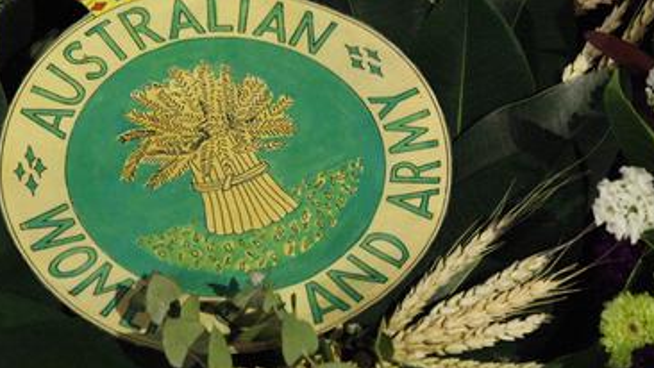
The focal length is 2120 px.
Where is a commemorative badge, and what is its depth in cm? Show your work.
Position in the image: (213, 140)
Edges: (27, 79), (442, 215)
Span in pixels = sqrt((442 - 27)**2 + (215 - 79)**2) = 437 px
True span ~ 21.7 cm
Distance from the camera = focal length * true span / span in pixels = 2120 * 21.7 / 437 = 105.3 cm
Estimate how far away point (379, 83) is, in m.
1.068
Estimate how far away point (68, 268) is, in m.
1.012
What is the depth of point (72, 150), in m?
1.049
